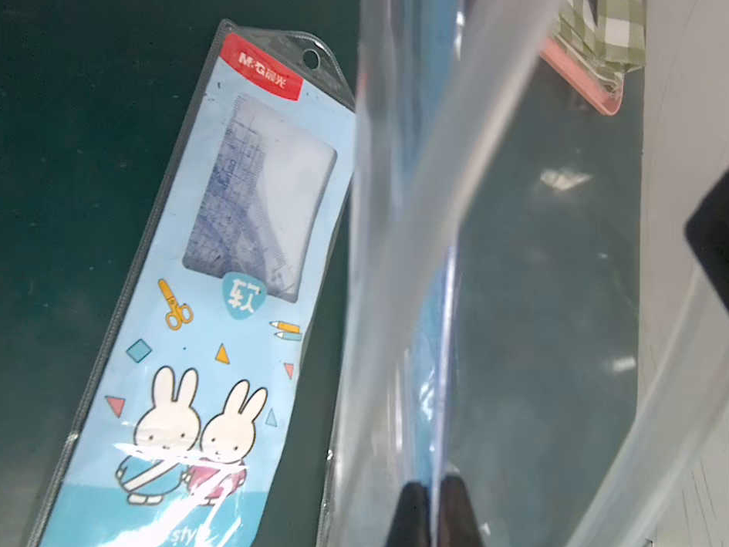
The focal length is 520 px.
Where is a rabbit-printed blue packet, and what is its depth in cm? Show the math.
Pixel: (154, 501)
Endpoints: (109, 328), (294, 397)
Apparent size = sqrt((294 - 109)**2 + (397 - 328)**2) = 197 px
Actual size ~ 8.0 cm
Depth = focal length * actual size / apparent size = 520 * 8.0 / 197 = 21.1 cm
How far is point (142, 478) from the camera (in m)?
0.19
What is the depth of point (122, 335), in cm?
18.8
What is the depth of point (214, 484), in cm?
20.8
